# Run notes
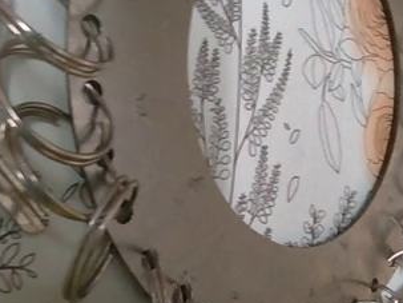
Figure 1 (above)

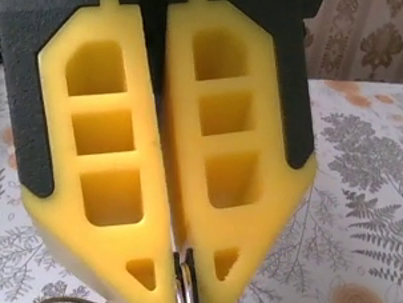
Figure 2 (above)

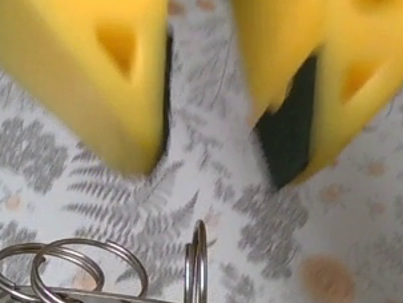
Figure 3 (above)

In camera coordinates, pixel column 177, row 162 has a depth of 41.4 cm.
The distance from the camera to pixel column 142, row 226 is 37.0 cm.
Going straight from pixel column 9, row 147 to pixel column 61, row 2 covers 35.3 cm.
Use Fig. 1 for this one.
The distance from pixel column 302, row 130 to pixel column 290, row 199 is 1.8 cm.
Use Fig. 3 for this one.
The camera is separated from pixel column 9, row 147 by 39.0 cm.
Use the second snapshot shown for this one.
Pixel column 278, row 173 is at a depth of 10.0 cm.
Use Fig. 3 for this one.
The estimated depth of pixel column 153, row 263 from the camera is 35.3 cm.
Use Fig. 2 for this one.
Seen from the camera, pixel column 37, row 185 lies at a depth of 9.1 cm.
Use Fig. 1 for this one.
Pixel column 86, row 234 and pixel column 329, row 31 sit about 8.8 cm from each other.
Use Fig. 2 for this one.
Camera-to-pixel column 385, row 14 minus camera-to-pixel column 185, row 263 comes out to 63.8 cm.
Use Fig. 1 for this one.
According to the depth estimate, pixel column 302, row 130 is 13.6 cm from the camera.
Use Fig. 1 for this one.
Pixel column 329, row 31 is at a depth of 14.3 cm.
